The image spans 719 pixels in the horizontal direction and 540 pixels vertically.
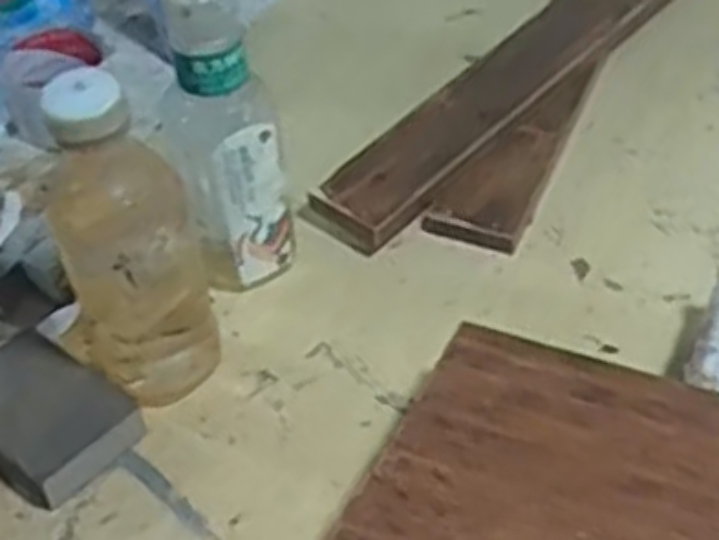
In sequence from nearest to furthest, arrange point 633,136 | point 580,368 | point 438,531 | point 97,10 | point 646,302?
point 438,531 → point 580,368 → point 646,302 → point 633,136 → point 97,10

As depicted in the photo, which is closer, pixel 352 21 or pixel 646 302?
pixel 646 302

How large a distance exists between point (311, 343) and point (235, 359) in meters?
0.05

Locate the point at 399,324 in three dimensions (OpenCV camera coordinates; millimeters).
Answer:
(25, 34, 710)

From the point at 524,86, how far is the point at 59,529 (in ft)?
1.43

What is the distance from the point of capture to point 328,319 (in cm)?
72.4

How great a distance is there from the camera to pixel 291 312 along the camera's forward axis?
729mm

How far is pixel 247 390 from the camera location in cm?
67.5

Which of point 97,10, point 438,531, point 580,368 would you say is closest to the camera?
point 438,531

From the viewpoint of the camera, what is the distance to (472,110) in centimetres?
79.6

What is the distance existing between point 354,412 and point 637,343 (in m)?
0.18

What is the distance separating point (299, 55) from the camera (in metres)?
0.86

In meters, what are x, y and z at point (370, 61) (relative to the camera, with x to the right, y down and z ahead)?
(0.008, -0.156, 0.868)

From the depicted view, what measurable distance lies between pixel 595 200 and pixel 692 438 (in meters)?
0.25

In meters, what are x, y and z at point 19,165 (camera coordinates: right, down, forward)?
(-0.247, -0.076, 0.844)

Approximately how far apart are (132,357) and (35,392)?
65 millimetres

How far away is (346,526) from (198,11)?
0.27 meters

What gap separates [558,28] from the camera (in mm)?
854

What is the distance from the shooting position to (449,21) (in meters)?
0.89

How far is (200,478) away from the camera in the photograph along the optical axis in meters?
0.63

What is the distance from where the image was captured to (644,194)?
30.58 inches

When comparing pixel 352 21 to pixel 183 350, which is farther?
pixel 352 21
